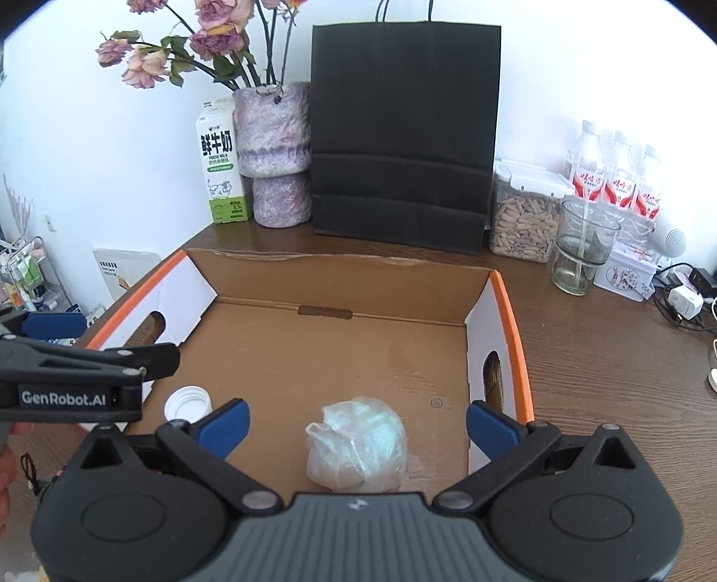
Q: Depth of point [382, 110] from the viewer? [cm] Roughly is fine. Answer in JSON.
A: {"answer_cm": 37}
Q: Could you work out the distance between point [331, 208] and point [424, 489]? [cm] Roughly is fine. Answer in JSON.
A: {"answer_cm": 40}
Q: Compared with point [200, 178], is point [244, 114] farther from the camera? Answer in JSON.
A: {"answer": false}
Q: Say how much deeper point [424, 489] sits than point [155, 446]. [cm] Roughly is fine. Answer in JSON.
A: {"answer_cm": 13}
